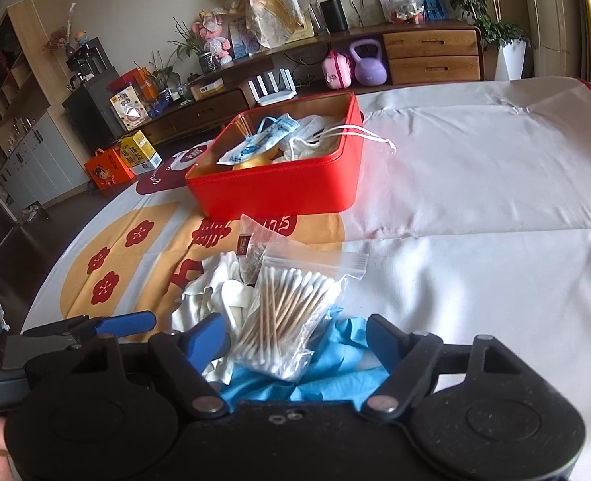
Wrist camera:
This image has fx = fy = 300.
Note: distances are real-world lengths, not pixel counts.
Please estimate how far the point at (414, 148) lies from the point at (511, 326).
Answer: About 240 millimeters.
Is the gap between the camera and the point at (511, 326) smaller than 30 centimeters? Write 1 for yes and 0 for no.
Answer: 1
